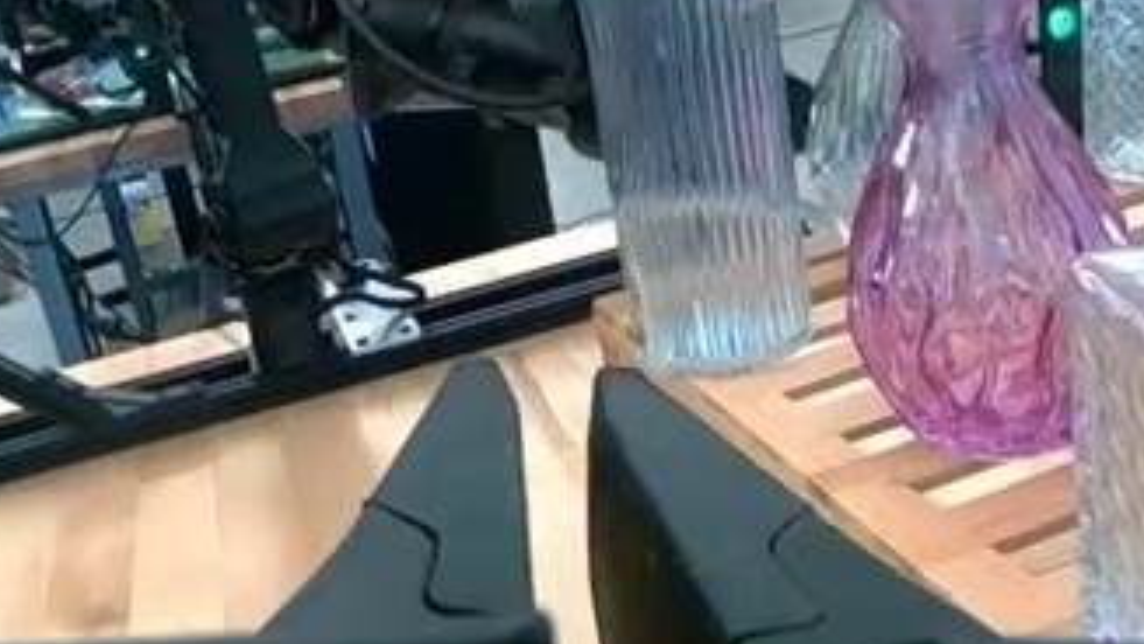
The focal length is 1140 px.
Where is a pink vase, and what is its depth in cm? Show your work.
Position in the image: (988, 204)
Edge pixels: (866, 184), (1111, 195)
Span in pixels = sqrt((1111 - 866)^2 + (195 - 184)^2) = 245 px
Physical span: about 5.2 cm
Distance = focal length * physical span / span in pixels = 1140 * 5.2 / 245 = 24.2 cm
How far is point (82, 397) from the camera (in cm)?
75.7
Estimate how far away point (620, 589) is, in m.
0.089
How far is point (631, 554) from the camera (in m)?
0.085
